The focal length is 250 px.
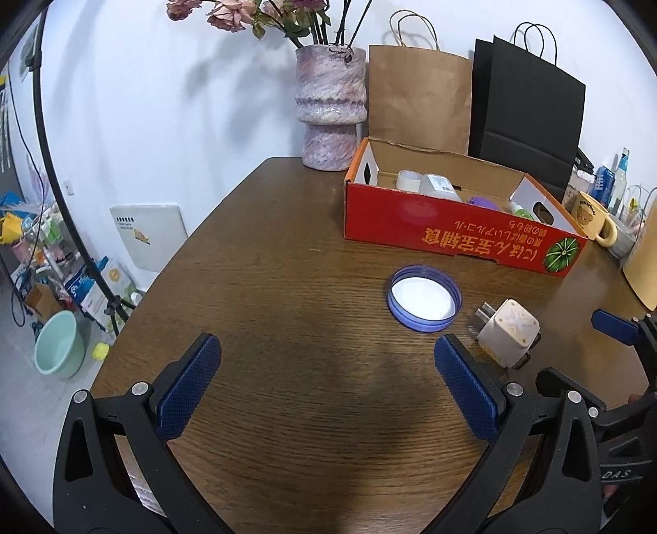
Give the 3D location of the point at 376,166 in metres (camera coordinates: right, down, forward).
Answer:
(0.090, -0.170, 0.429)

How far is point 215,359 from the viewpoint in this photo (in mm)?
97

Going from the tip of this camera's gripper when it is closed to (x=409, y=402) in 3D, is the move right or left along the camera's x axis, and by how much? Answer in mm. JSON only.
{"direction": "right", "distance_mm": 56}

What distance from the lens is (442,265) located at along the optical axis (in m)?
0.252

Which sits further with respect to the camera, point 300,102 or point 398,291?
point 300,102

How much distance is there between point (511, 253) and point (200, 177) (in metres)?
0.713

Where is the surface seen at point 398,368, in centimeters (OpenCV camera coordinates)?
(5.2, 7.8, 16.6)

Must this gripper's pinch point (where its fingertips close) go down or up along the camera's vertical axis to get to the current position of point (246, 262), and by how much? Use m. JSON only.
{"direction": "up", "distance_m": 0.033}

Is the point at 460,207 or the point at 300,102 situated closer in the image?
the point at 460,207

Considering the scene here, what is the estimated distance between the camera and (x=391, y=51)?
33.6 centimetres

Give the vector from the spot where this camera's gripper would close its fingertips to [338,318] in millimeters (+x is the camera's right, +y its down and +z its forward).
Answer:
(10, 12, 71)

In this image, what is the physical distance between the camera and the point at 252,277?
237mm

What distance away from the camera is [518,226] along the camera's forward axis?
0.696 ft

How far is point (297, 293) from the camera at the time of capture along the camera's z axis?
222mm

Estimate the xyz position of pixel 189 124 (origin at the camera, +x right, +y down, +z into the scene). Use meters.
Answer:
(-0.354, -0.351, 0.513)

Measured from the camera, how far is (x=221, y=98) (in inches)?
18.44

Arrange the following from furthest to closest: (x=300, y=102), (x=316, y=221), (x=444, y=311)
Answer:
(x=300, y=102) → (x=316, y=221) → (x=444, y=311)

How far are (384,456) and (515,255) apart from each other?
25.4cm

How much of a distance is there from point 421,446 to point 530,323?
5.03 inches

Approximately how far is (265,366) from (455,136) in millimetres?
479

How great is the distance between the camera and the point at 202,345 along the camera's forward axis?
88 millimetres

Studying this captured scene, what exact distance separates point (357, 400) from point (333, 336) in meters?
0.054

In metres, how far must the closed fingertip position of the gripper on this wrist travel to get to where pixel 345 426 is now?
0.070

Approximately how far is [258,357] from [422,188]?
0.818 ft

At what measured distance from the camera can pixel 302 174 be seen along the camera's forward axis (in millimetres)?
441

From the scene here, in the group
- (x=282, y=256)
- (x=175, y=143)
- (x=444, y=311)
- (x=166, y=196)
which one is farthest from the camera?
(x=166, y=196)

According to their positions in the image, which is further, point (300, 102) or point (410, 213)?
point (300, 102)
